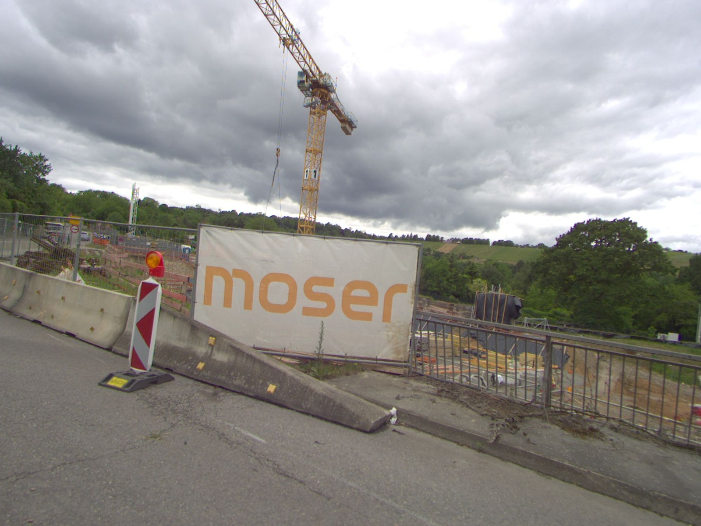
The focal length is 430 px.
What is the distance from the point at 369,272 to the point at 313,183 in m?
54.1

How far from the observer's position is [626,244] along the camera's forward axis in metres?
73.5

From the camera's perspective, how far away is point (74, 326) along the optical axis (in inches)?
274

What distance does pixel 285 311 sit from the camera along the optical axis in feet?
21.4

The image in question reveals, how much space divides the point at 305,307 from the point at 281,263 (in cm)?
74

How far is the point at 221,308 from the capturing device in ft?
21.4

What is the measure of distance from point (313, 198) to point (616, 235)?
53553 millimetres

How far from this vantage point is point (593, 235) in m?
78.7

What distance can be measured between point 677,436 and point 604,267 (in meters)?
50.4

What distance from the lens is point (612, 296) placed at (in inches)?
3111

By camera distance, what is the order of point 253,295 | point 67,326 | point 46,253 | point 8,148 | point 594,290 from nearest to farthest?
point 253,295, point 67,326, point 46,253, point 8,148, point 594,290

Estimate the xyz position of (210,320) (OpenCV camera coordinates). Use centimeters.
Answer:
(-217, 85, 656)

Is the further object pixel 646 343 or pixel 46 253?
pixel 646 343

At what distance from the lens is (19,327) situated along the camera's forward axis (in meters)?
7.13

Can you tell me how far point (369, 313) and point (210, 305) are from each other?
8.08 feet

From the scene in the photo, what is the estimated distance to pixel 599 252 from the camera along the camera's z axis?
76566 millimetres

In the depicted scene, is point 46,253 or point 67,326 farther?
point 46,253

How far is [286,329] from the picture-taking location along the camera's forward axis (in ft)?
21.4

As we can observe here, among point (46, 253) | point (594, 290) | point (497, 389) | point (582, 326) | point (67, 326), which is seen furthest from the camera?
point (582, 326)

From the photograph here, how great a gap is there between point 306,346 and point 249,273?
138 centimetres

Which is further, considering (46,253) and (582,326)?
(582,326)

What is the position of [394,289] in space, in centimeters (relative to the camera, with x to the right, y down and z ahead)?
(66, 39, 666)

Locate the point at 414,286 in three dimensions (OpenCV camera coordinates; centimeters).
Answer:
(96, 34, 669)
